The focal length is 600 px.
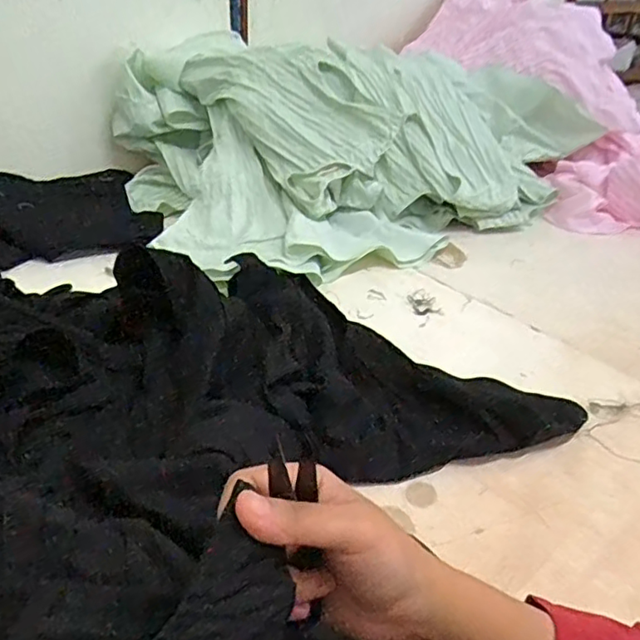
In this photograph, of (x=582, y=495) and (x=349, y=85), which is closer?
(x=582, y=495)

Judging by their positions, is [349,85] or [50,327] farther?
[349,85]

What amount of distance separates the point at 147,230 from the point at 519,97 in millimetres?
810

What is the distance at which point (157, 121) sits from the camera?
1090mm

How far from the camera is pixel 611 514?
52.3 cm

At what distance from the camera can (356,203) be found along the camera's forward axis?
0.99m

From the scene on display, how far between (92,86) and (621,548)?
3.612ft

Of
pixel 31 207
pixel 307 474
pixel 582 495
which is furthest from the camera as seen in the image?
pixel 31 207

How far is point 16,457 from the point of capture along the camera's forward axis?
435 mm

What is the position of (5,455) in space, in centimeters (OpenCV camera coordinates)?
(-22.8, 9.8, 43.6)

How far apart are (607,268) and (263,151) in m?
0.59

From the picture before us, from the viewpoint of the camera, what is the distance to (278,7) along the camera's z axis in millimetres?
1261

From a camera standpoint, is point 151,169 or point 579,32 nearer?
point 151,169

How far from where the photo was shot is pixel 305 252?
86.6cm

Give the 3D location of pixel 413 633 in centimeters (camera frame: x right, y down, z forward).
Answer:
(4.4, 14.7, 28.3)

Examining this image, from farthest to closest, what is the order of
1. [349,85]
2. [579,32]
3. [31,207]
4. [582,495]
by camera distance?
[579,32]
[349,85]
[31,207]
[582,495]

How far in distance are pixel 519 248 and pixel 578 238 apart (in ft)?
0.41

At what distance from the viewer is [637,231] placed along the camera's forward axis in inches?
43.97

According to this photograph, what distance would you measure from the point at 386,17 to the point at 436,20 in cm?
13.8

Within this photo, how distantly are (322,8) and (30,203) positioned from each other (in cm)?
73.3

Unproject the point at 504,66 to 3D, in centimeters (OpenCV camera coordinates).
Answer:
(38.1, -52.2, 124.1)

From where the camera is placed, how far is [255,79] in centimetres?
105.2

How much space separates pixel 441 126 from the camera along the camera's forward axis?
109.7 cm
